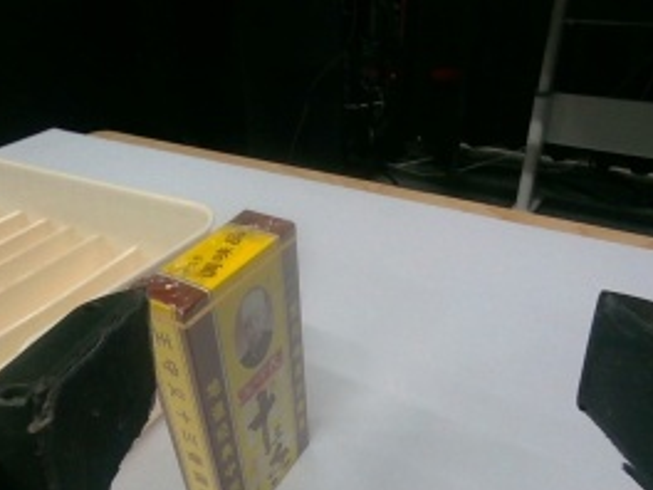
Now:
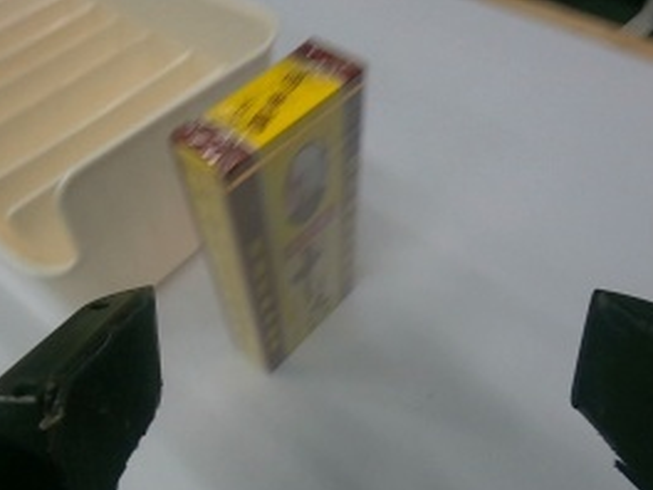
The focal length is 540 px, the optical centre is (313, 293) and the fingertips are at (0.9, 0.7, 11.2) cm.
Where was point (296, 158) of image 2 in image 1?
[244, 300]
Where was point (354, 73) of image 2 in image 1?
[288, 226]
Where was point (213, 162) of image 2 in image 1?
[173, 303]
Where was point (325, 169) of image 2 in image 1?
[270, 313]
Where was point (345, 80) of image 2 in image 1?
[281, 232]
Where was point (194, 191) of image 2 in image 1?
[155, 336]
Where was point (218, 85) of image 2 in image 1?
[164, 259]
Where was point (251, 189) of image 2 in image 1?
[206, 328]
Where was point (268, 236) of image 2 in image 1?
[224, 376]
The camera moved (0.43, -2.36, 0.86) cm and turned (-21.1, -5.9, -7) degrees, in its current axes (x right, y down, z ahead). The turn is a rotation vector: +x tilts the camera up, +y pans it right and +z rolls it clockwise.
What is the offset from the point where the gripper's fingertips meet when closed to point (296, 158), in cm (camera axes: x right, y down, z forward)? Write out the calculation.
Match in image 1: (244, 300)
Lens distortion: small
Corrected for the turn = (244, 300) rotated by (21.1, 5.9, 7) degrees = (310, 88)
Shift in y = 88 - 158 = -70 px
Pixels from centre = 88 - 293 = -205 px
Depth = (focal length * move down - pixels from centre * move ahead) / shift = (540 * (-2.36) - (-205) * 0.86) / (-70) = (-1274.4 - (-176.3)) / (-70) = -1098.1 / (-70) = 15.7 cm
Right of the camera = (x - centre x) * depth / focal length = (296 - 313) * 15.7 / 540 = -0.5 cm
Down from the camera = (y - centre y) * depth / focal length = (158 - 293) * 15.7 / 540 = -3.9 cm
Offset = (right, down, depth) - fingertips = (-0.5, -3.9, 15.7) - (0.9, 0.7, 11.2) = (-1.4, -4.6, 4.5) cm
Between the fingers? no
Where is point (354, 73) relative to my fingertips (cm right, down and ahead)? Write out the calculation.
Match in image 1: (288, 226)
Lens distortion: small
Corrected for the turn = (288, 226) rotated by (21.1, 5.9, 7) degrees = (367, 5)
Shift in y = 5 - 73 = -68 px
Pixels from centre = 5 - 293 = -288 px
Depth = (focal length * move down - pixels from centre * move ahead) / shift = (540 * (-2.36) - (-288) * 0.86) / (-68) = (-1274.4 - (-247.68)) / (-68) = -1026.72 / (-68) = 15.1 cm
Right of the camera = (x - centre x) * depth / focal length = (354 - 313) * 15.1 / 540 = 1.1 cm
Down from the camera = (y - centre y) * depth / focal length = (73 - 293) * 15.1 / 540 = -6.2 cm
Offset = (right, down, depth) - fingertips = (1.1, -6.2, 15.1) - (0.9, 0.7, 11.2) = (0.2, -6.9, 3.9) cm
Between the fingers? no
